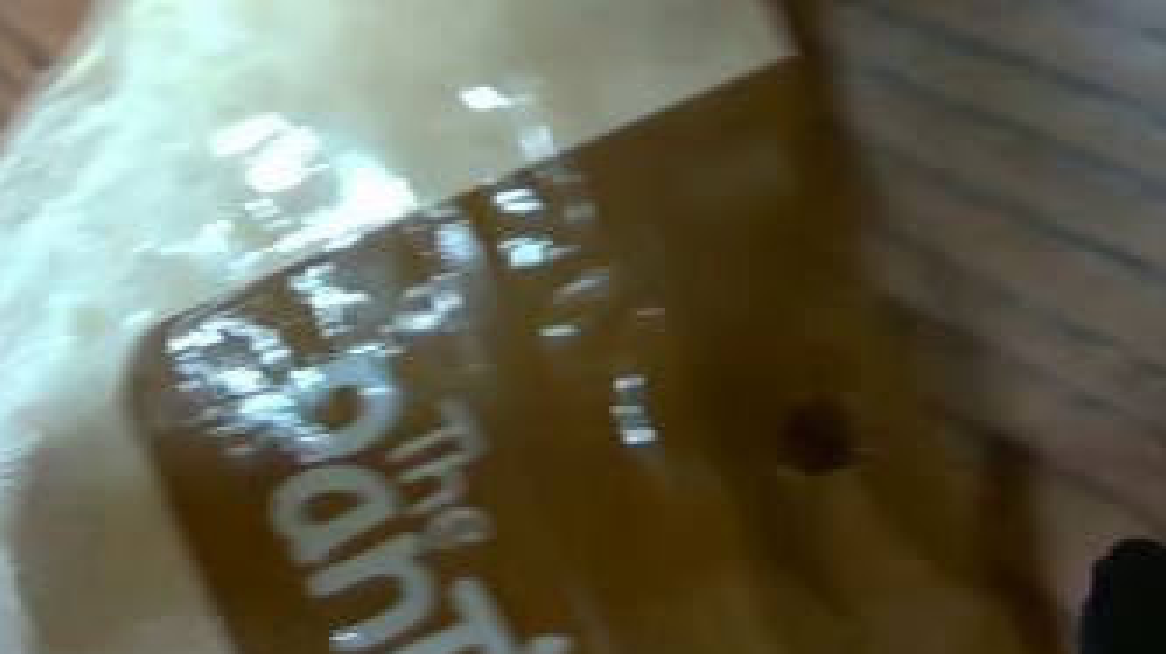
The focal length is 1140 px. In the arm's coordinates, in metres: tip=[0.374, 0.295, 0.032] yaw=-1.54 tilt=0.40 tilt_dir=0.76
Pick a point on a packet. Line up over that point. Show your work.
Packet: pixel (418, 466)
Where the gripper would land: (569, 542)
Gap right in the image: about -0.014 m
Gap up in the image: about 0.007 m
Image right, in the arm's axes = (cos(yaw), sin(yaw)) = (cos(-1.54), sin(-1.54)) = (0.031, -1.000)
Image up, in the arm's axes = (-sin(yaw), cos(yaw)) = (1.000, 0.031)
Move = gap right * image right + gap up * image up = -0.014 * (0.031, -1.000) + 0.007 * (1.000, 0.031) = (0.007, 0.014) m
Target = tip + move = (0.374, 0.295) + (0.007, 0.014) = (0.381, 0.309) m
Length of the move = sqrt(0.007^2 + 0.014^2) = 0.016 m
Lined up to begin with (within 0.02 m)? 0.016 < 0.02, so yes
